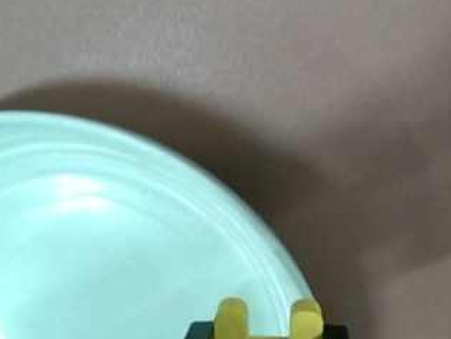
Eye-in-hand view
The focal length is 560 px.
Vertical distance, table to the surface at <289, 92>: 0.0 cm
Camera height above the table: 18.6 cm
